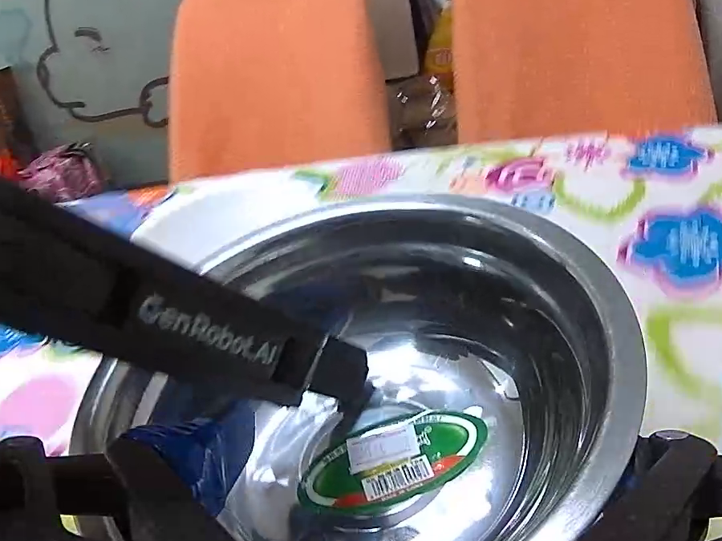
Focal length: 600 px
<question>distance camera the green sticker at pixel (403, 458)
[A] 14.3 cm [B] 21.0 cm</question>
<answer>[A] 14.3 cm</answer>
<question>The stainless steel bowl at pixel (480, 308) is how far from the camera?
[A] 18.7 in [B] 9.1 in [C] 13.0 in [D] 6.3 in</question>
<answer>[D] 6.3 in</answer>
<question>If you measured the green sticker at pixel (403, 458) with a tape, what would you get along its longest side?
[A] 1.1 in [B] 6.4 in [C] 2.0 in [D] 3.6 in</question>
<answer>[C] 2.0 in</answer>
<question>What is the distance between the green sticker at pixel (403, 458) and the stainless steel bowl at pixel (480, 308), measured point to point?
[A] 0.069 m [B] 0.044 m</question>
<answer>[B] 0.044 m</answer>
